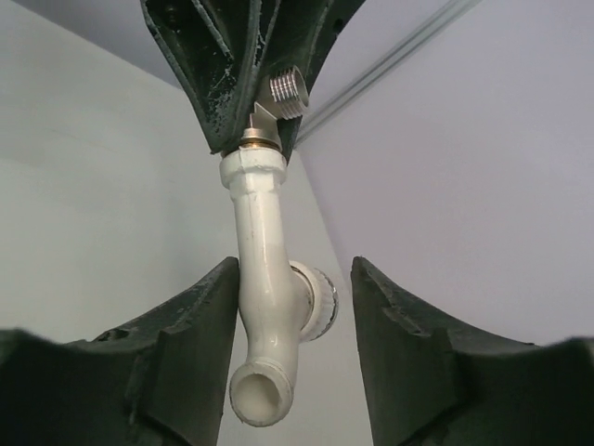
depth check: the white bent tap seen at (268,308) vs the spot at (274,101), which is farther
I think the spot at (274,101).
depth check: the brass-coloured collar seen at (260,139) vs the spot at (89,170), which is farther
I think the spot at (89,170).
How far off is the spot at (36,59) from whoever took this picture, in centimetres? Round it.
Roughly 49cm from the viewpoint.
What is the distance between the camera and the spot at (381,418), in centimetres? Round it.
Close to 10cm.
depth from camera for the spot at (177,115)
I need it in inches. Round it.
The depth is 26in.
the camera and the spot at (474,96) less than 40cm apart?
no
